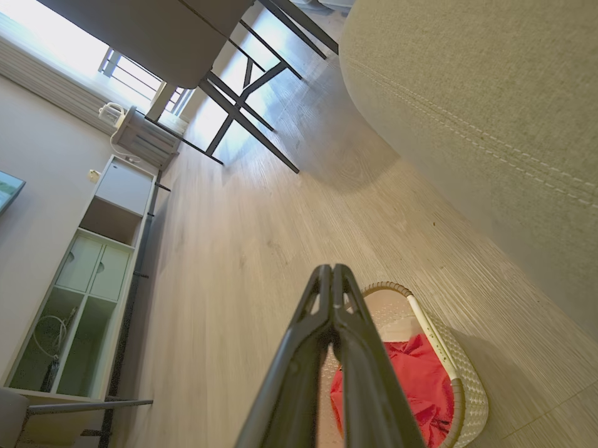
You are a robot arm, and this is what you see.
Guess how far the basket at pixel column 469, row 390 is from the lens.

Approximately 32.3 centimeters.

checking depth order, the surface at column 482, row 415 or the white cabinet at pixel column 98, row 274 nearer the camera?

The surface at column 482, row 415.

How far off is the surface at column 26, row 290 from whoever took this picture?

Approximately 192.8 centimeters.

